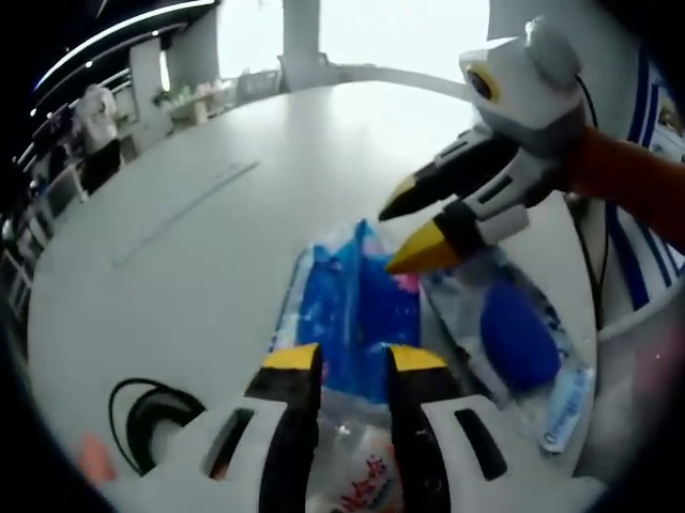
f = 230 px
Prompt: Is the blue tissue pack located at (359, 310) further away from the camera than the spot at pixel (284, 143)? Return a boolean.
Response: False

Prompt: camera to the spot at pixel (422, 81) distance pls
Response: 157.3 centimeters

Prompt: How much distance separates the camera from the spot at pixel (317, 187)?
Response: 29.3 centimeters

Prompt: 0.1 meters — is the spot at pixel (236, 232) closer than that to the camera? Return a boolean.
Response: False

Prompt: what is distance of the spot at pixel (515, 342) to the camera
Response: 13.5 centimeters

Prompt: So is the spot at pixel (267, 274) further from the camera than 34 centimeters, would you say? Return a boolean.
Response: False

